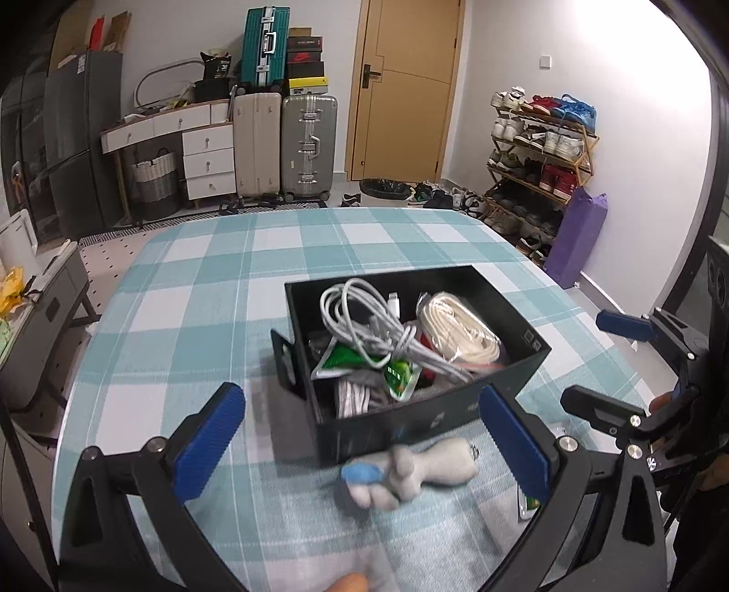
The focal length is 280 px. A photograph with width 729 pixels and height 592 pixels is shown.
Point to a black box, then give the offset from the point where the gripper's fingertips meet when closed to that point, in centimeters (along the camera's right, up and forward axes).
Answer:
(410, 424), offset (2.9, -3.9, 2.7)

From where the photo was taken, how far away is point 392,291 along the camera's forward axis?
0.802ft

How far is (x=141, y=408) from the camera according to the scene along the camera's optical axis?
0.563 ft

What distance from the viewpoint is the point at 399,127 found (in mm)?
2060

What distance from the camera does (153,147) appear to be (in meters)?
1.420

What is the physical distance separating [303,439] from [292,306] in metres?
0.098

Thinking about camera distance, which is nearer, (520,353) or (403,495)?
(403,495)

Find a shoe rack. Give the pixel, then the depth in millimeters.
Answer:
[538, 150], 1129 millimeters

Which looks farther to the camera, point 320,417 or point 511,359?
point 511,359

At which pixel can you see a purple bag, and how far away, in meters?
(579, 237), 1.035 meters

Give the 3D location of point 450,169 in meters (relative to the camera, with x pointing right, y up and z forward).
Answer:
(0.836, 1.285, 2.382)

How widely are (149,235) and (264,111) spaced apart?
1.032 meters

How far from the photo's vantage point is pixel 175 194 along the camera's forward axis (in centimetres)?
151.4

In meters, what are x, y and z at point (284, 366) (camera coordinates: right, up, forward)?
(-0.049, -0.040, 0.169)

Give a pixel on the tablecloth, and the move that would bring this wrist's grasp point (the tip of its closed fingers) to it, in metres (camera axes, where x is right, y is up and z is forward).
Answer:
(192,283), offset (-0.221, 0.060, 0.182)

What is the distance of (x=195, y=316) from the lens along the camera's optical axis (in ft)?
0.881

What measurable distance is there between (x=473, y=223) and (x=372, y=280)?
0.442m

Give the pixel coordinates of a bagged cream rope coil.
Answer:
(460, 328)

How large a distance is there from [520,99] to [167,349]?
6.288ft

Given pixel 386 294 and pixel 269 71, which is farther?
pixel 269 71

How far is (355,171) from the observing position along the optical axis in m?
2.239

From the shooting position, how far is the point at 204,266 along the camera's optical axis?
0.343m
